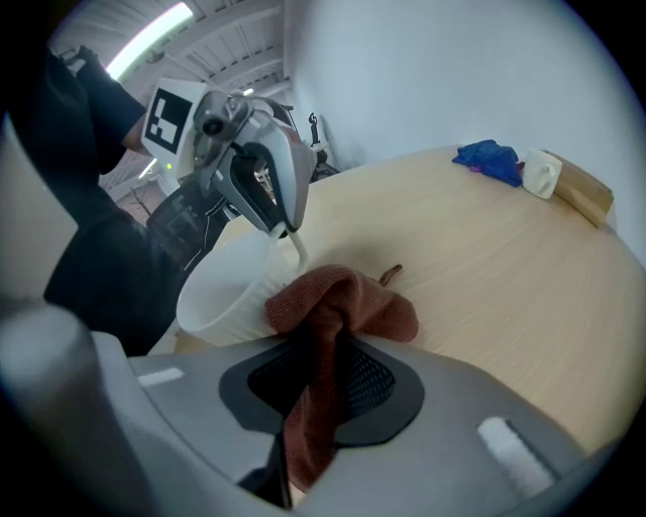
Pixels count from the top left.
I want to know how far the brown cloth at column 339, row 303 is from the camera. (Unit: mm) 104
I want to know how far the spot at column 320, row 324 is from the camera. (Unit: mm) 100
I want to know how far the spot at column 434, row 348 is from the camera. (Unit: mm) 106
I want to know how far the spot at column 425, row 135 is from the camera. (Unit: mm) 620
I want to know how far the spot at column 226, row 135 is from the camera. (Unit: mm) 101
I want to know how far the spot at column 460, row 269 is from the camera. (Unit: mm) 142
